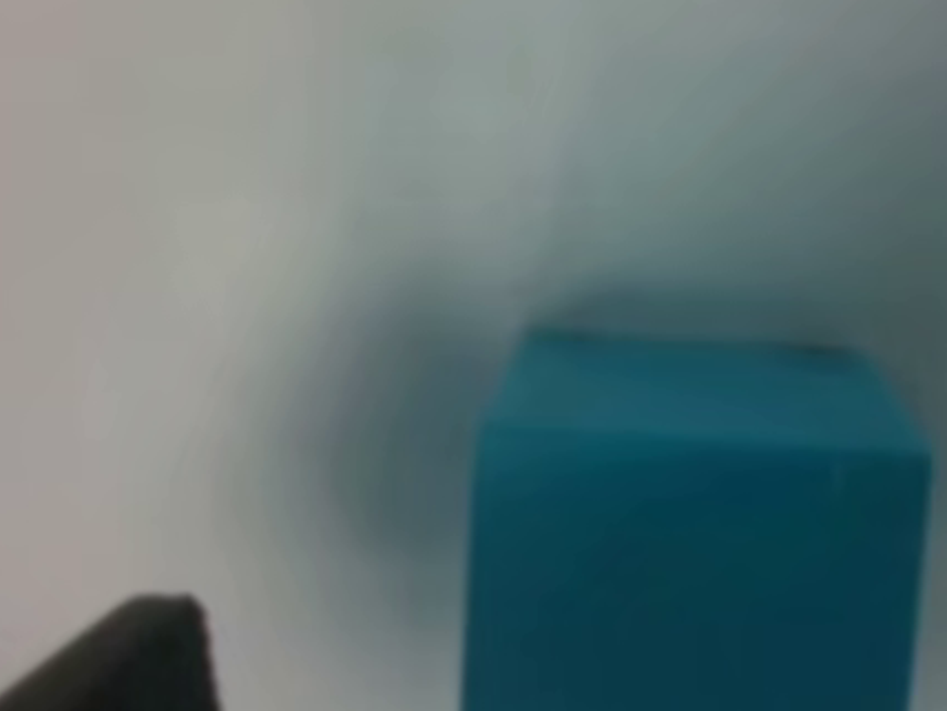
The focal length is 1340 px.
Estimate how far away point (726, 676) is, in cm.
11.6
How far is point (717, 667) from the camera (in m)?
0.116
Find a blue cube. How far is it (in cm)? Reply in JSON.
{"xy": [691, 596], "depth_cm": 11.5}
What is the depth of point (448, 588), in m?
0.157
